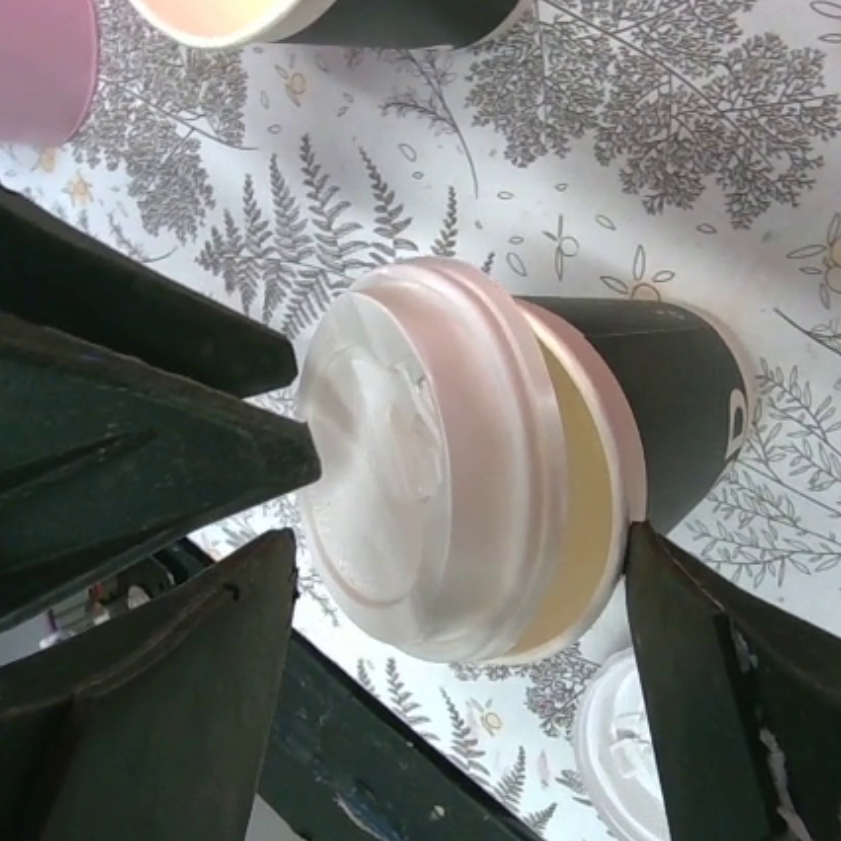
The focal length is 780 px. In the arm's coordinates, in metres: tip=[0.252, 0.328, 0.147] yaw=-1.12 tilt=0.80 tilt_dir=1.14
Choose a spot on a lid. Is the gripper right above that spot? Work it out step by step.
Lid: at (429, 403)
Spot straight below the gripper: (459, 546)
Gap right in the image ≈ -0.007 m
Gap up in the image ≈ 0.027 m
Image right, in the arm's axes = (cos(yaw), sin(yaw)) = (cos(-1.12), sin(-1.12)) = (0.436, -0.900)
Image up, in the arm's axes = (-sin(yaw), cos(yaw)) = (0.900, 0.436)
Move = gap right · image right + gap up · image up = -0.007 · (0.436, -0.900) + 0.027 · (0.900, 0.436) = (0.021, 0.018) m
Target = tip + move = (0.252, 0.328) + (0.021, 0.018) = (0.273, 0.346) m
Length of the move = √(0.021² + 0.018²) = 0.028 m
Lined up (within 0.02 m)? 0.028 ≥ 0.02, so no
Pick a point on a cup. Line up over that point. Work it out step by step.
Cup: at (210, 4)
Spot straight below the gripper: (459, 546)
Gap right in the image ≈ -0.087 m
Gap up in the image ≈ 0.110 m
Image right, in the arm's axes = (cos(yaw), sin(yaw)) = (cos(-1.12), sin(-1.12)) = (0.436, -0.900)
Image up, in the arm's axes = (-sin(yaw), cos(yaw)) = (0.900, 0.436)
Move = gap right · image right + gap up · image up = -0.087 · (0.436, -0.900) + 0.110 · (0.900, 0.436) = (0.061, 0.126) m
Target = tip + move = (0.252, 0.328) + (0.061, 0.126) = (0.313, 0.454) m
Length of the move = √(0.061² + 0.126²) = 0.140 m
Lined up before moving (within 0.02 m)? 0.140 ≥ 0.02, so no
